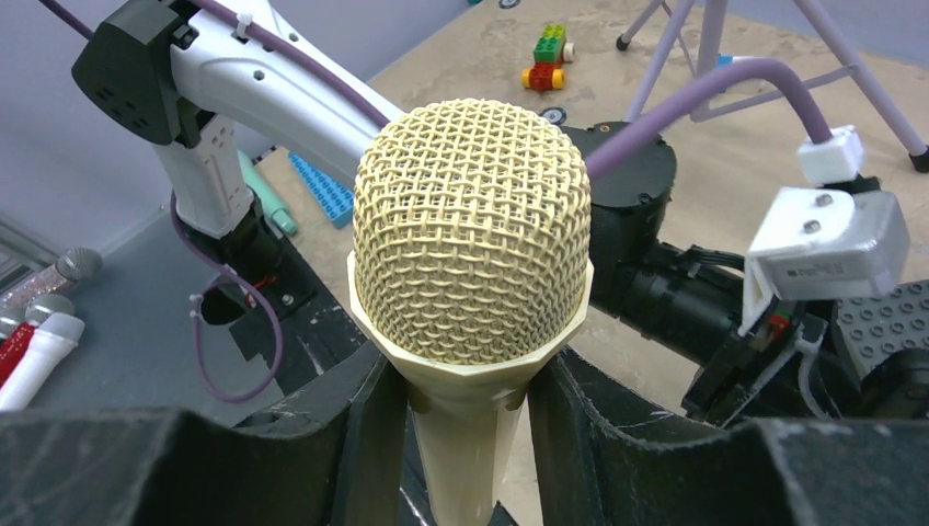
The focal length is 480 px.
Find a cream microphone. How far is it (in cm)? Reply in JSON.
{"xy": [472, 269], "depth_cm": 7.2}
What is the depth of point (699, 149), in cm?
58.1
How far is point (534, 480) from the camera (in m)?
0.426
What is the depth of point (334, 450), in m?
0.067
